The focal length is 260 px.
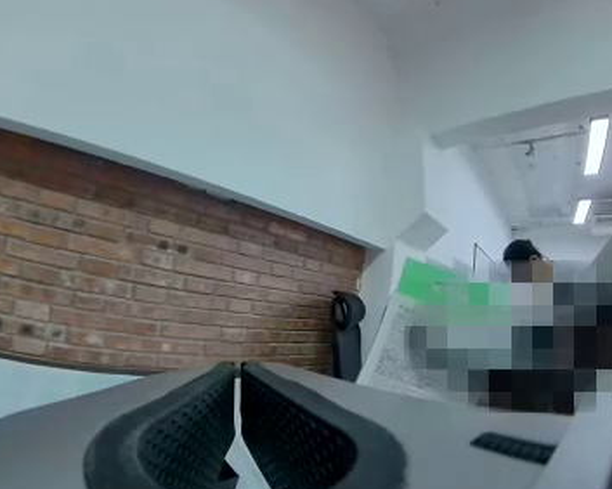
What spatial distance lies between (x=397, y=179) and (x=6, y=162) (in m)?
1.743

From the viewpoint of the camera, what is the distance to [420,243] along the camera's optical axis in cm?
160.1

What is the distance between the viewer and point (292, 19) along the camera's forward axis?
3.469 ft

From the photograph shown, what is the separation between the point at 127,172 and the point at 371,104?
1377mm

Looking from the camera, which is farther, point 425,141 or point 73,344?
point 425,141

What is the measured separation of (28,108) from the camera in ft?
1.236

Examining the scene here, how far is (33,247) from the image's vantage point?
48.7 cm

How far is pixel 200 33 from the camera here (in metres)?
0.725

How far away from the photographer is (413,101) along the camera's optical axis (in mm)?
1642

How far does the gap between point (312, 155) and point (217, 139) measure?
44.0 cm

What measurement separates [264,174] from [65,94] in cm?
68.4

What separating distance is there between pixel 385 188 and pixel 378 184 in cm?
7.4

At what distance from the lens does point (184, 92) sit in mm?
693

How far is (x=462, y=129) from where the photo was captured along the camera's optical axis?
1450mm

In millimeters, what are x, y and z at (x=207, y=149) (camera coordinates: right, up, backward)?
(-302, 303, -753)

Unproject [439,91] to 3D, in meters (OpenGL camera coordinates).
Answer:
(0.898, 0.951, -1.526)

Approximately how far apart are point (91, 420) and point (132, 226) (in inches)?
32.24

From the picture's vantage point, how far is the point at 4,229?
0.423 metres

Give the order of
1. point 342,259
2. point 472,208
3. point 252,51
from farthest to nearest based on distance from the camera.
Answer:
1. point 472,208
2. point 342,259
3. point 252,51

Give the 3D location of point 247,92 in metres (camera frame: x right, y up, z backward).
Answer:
(-0.194, 0.562, -0.861)

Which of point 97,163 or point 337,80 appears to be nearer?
point 97,163

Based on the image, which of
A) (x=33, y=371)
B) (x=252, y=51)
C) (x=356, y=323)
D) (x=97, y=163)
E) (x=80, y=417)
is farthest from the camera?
(x=356, y=323)

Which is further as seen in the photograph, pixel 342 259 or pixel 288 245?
pixel 342 259
